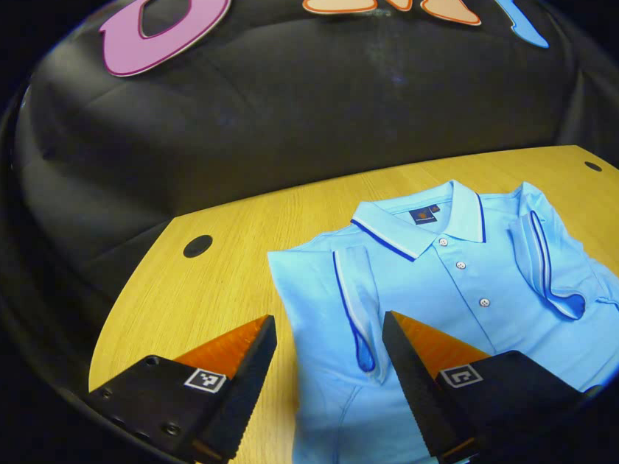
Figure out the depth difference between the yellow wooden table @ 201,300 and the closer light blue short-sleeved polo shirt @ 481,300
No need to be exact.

8 cm

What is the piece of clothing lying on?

A wooden table

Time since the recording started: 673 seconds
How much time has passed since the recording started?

673 seconds have passed since the recording started.

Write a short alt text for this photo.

A robot gripper points toward a light blue polo shirt spread on a wooden table in front of a black covering.

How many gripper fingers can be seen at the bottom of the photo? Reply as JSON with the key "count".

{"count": 2}

